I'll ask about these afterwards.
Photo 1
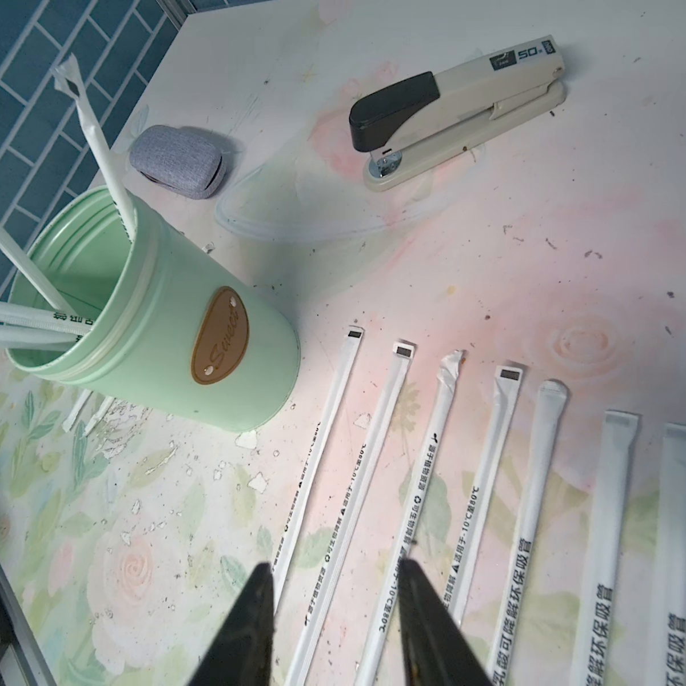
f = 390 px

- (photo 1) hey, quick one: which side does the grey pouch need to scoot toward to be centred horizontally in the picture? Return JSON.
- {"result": "right"}
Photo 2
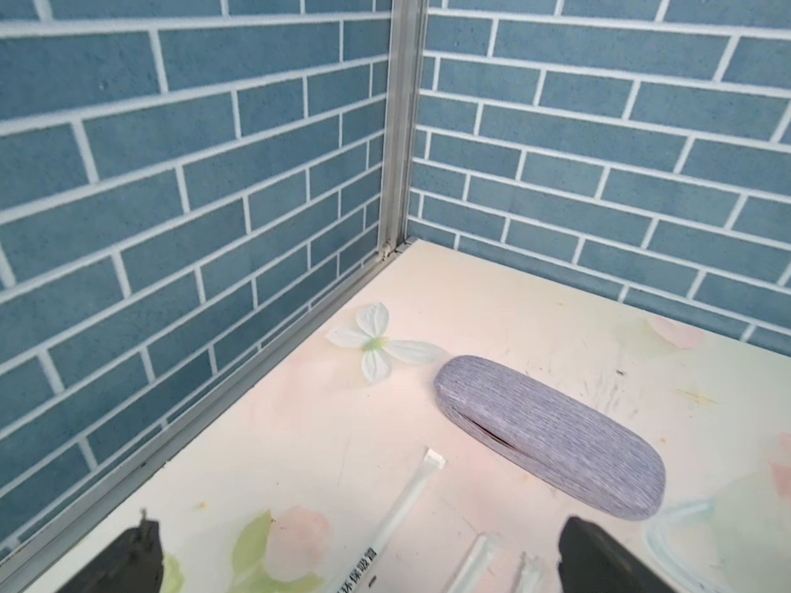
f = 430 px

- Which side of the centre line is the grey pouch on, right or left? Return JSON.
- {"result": "right"}
